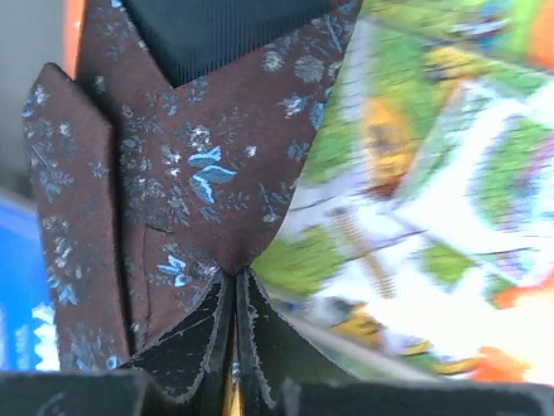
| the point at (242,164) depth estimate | 13.5 cm |
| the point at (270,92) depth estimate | 12.8 cm |
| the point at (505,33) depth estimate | 10.9 cm |
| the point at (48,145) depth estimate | 16.4 cm |
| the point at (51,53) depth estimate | 18.7 cm |
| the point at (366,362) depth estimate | 14.7 cm |
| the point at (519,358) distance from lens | 13.0 cm |
